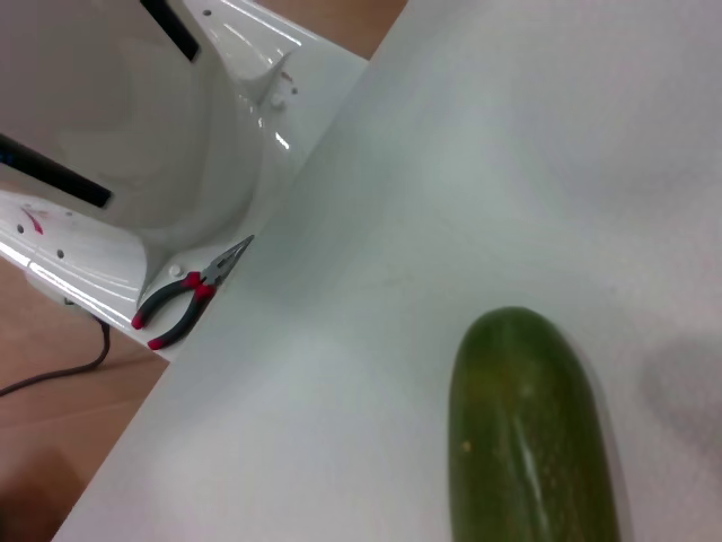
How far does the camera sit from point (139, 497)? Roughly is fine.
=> About 227 mm.
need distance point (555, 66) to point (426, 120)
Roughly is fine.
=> Straight line: 45 mm.
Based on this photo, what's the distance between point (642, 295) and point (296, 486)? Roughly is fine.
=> They're about 126 mm apart.
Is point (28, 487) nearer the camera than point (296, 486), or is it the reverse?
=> I'd say point (296, 486).
